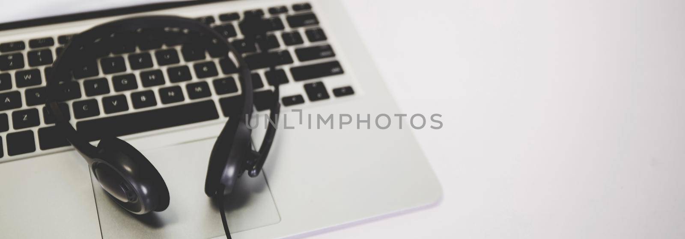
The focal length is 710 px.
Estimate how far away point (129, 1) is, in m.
0.563
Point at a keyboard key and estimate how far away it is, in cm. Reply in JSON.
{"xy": [149, 120], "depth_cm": 48.0}
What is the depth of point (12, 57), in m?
0.495
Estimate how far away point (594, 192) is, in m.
0.518
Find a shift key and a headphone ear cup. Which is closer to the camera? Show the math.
Shift key: at (316, 70), depth ~ 53.0 cm
Headphone ear cup: at (130, 177), depth ~ 40.8 cm
Depths: 40.8 < 53.0
Closer to the camera: headphone ear cup
